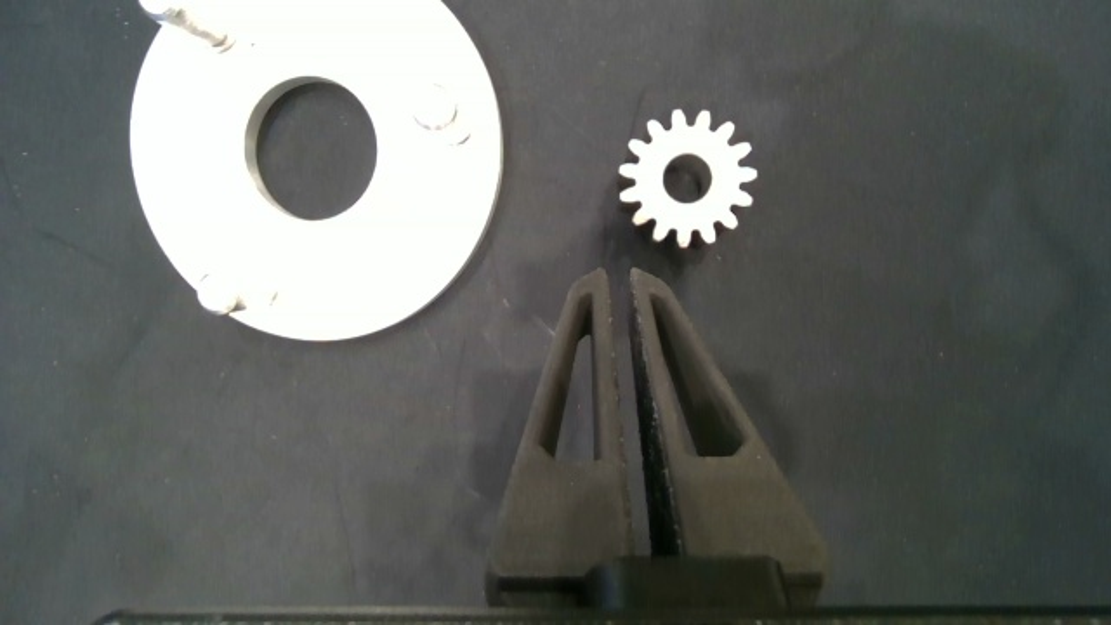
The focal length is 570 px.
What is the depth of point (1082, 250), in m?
0.19
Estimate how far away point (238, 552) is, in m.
0.23
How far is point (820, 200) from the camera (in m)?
0.19
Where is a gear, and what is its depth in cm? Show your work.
Location: (688, 148)
Edge pixels: (652, 142), (735, 226)
Apparent size = sqrt((735 - 652)^2 + (226 - 142)^2) = 118 px
Actual size: about 3.7 cm
Depth = focal length * actual size / apparent size = 570 * 3.7 / 118 = 17.9 cm
